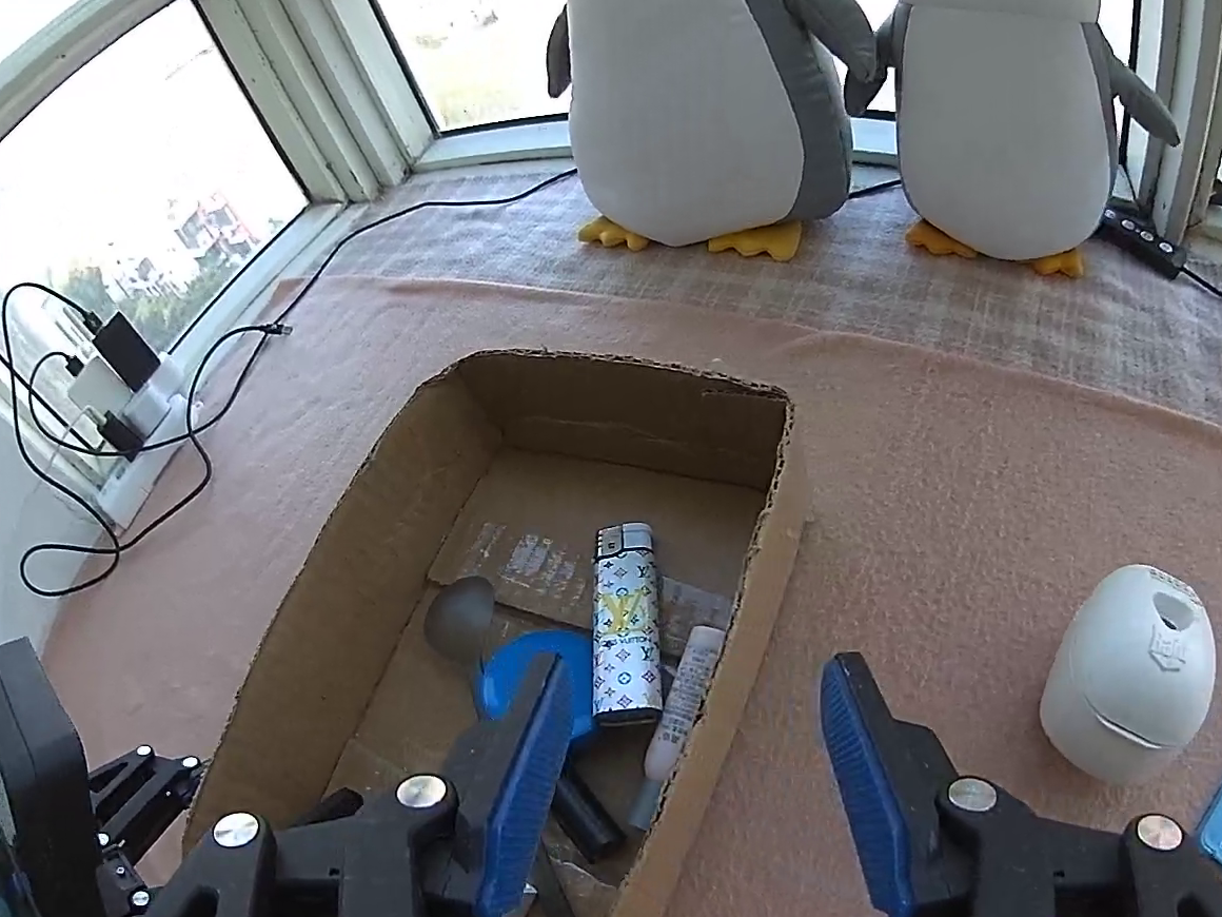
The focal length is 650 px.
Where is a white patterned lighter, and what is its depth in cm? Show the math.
Pixel: (625, 565)
Edge pixels: (594, 623), (658, 623)
Apparent size = 658 - 594 = 64 px
Real size ≈ 2.4 cm
Depth = focal length * real size / apparent size = 650 * 2.4 / 64 = 24.4 cm
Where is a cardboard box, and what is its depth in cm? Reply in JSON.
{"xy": [508, 460], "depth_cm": 30.9}
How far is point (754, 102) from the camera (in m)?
0.299
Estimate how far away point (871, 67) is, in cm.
27.1
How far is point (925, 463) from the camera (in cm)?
26.4
